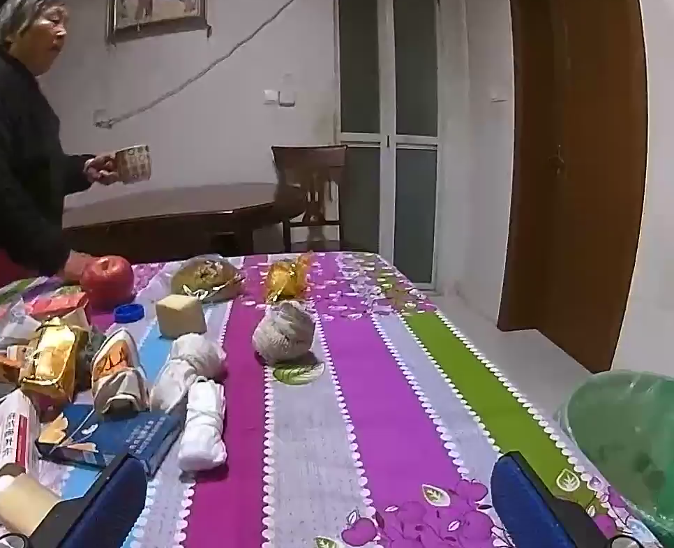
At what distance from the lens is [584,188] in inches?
72.39

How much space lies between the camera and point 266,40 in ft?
7.426

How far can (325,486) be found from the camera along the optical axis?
0.756 feet

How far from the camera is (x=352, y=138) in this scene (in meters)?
2.577

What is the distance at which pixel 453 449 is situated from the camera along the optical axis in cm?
26.3

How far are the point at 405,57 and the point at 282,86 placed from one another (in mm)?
812

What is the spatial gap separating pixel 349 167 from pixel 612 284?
1662mm

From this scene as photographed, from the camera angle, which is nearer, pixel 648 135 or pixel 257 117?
pixel 648 135

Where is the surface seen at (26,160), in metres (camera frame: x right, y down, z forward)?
(-0.621, -0.256, 0.685)

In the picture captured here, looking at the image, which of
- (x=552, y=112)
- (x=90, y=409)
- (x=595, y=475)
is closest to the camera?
(x=595, y=475)

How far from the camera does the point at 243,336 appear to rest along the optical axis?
44.1 cm

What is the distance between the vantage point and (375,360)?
39.0 cm

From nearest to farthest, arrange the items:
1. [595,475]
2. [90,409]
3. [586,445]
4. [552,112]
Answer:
[595,475]
[90,409]
[586,445]
[552,112]

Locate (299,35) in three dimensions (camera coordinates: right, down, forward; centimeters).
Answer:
(-20.3, -144.5, 228.9)

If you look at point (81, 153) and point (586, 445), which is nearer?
point (586, 445)

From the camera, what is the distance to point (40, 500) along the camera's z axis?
0.161 meters

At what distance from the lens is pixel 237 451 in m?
0.260

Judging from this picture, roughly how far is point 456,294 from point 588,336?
1122 mm

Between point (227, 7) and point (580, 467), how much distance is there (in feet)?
8.884

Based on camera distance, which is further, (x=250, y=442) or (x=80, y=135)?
(x=80, y=135)

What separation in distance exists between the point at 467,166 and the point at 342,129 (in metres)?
0.825

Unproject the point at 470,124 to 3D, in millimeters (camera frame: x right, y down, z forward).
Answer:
(858, -981, 2567)

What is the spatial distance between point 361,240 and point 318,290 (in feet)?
7.276
